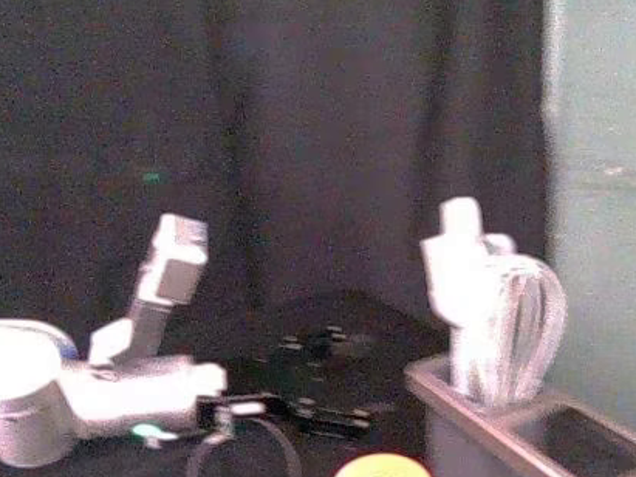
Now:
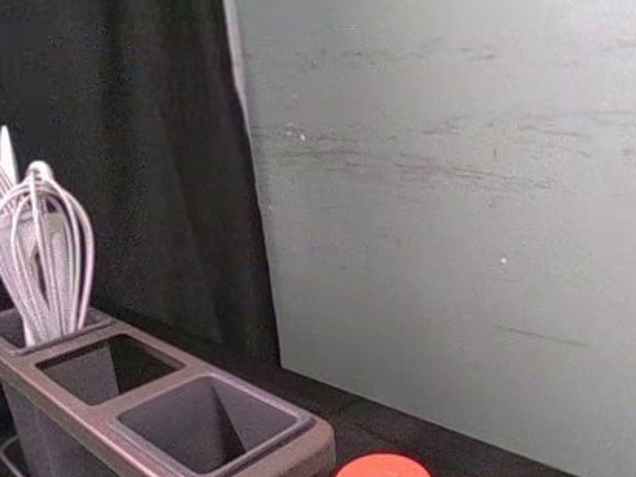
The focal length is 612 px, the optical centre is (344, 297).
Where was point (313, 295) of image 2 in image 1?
[595, 330]
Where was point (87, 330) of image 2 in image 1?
[535, 397]
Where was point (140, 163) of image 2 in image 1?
[442, 185]
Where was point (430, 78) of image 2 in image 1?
out of view
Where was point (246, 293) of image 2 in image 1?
hidden
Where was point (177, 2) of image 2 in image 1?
[502, 33]
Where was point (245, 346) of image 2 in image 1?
hidden
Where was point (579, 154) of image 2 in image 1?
out of view
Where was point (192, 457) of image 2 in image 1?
out of view
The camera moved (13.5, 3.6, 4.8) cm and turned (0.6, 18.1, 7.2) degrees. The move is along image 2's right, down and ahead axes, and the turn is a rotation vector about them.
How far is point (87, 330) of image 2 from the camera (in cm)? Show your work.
In image 1: (535, 397)
Lens distortion: small
With the camera's turn undone = (535, 397) rotated by (-0.6, -18.1, -7.2) degrees = (347, 387)
Parallax in x = 347 - 87 = 260 px
Pixels from centre = 347 - 344 = 3 px
Depth = (focal length · move right - pixels from centre · move ahead) / parallax = (612 · 13.5 - 3 · 4.8) / 260 = (8262 - 14.4) / 260 = 8247.6 / 260 = 31.7 cm
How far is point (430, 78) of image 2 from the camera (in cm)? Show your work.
In image 1: out of view, so can't triangulate
Depth by eye ≈ 73.6 cm
